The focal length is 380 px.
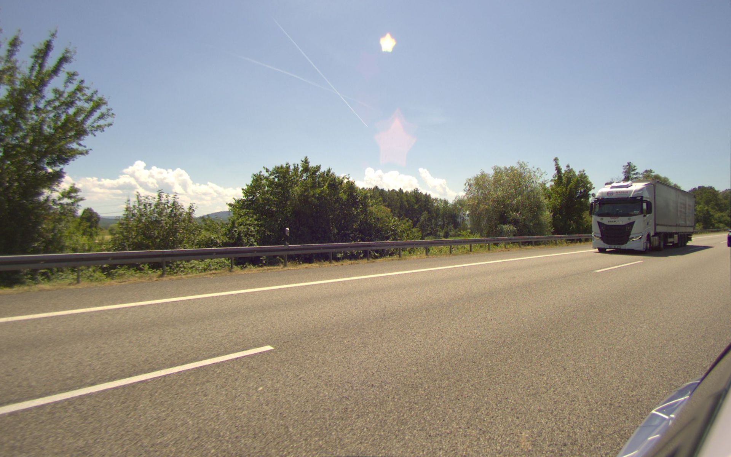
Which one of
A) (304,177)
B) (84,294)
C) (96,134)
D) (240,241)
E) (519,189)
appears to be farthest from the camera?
(519,189)

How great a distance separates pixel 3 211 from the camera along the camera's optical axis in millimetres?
10367

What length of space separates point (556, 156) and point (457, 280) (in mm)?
35749

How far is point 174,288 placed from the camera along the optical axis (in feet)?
28.3

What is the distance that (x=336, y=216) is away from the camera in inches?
728

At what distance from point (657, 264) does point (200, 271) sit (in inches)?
656

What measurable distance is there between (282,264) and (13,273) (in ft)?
24.3

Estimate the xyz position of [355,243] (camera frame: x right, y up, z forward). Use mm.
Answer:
(-210, -769, 15167)

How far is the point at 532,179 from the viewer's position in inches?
1264

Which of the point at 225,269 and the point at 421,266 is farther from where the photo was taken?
the point at 421,266

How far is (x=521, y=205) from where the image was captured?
30821 millimetres

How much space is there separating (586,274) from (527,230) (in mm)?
20289

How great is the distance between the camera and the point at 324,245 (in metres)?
14.2

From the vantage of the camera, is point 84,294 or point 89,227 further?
point 89,227

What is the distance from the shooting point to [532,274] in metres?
11.0

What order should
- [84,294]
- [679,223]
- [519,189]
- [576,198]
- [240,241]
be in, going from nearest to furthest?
[84,294], [240,241], [679,223], [519,189], [576,198]

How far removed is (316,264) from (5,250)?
887cm

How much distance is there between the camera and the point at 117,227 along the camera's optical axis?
13619mm

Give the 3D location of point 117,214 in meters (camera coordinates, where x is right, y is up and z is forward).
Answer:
(-8.75, 0.31, 13.60)

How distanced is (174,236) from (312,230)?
19.2ft

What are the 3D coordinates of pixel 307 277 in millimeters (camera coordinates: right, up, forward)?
(-1479, -1412, 10513)

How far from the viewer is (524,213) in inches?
1216

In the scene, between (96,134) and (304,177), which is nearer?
(96,134)
